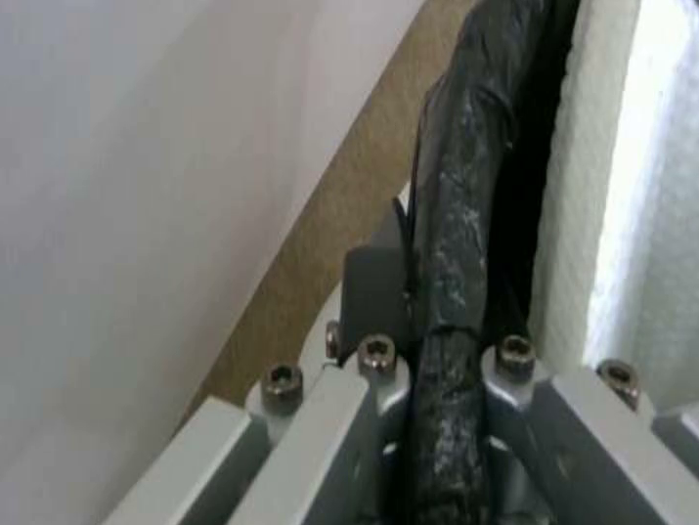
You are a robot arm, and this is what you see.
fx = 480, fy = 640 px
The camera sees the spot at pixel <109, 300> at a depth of 32 centimetres.
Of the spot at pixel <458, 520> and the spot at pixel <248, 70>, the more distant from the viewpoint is the spot at pixel <248, 70>.
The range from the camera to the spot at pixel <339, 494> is 8 centimetres.
